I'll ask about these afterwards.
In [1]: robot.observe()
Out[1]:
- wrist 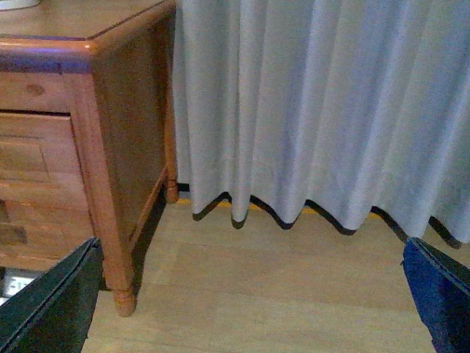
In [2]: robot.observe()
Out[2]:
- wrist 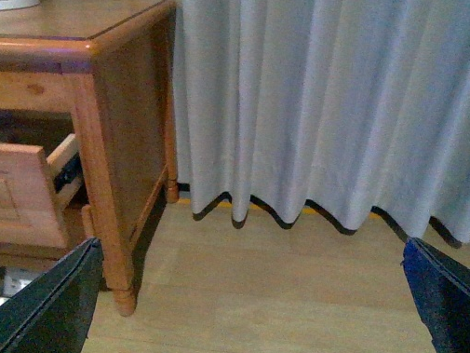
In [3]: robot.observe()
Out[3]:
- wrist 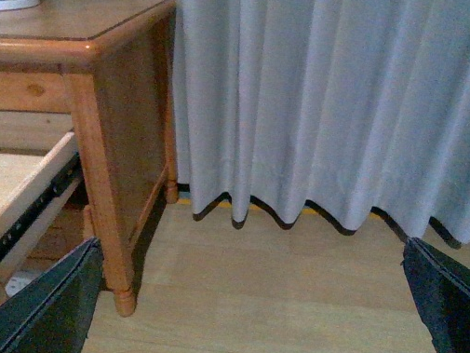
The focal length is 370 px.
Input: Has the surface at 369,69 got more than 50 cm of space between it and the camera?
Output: Yes.
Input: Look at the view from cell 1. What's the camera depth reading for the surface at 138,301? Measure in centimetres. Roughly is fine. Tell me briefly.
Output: The surface at 138,301 sits 74 cm from the camera.
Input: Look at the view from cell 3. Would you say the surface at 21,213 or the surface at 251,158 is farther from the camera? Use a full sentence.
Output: Between the surface at 21,213 and the surface at 251,158, the greater distance from the camera belongs to the surface at 251,158.
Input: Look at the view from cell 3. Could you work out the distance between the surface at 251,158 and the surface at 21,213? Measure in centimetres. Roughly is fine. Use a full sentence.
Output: Measured point to point, the surface at 251,158 and the surface at 21,213 are 53 cm apart.
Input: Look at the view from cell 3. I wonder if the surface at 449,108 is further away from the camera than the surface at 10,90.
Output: Yes.
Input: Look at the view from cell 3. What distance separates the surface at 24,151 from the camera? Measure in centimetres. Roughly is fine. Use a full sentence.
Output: The camera is separated from the surface at 24,151 by 54 cm.
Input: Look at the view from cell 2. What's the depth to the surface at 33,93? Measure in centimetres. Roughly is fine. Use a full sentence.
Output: Along the camera's viewing axis, the surface at 33,93 is 44 cm out.
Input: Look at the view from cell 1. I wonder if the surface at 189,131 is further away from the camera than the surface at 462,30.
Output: Yes.
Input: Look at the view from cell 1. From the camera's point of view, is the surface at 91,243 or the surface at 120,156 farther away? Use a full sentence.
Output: Of the surface at 120,156 and the surface at 91,243, the one sitting further away is the surface at 120,156.
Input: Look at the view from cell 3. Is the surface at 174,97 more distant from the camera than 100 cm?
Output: No.
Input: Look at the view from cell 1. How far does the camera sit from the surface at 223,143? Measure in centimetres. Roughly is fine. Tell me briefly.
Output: The surface at 223,143 sits 89 cm from the camera.
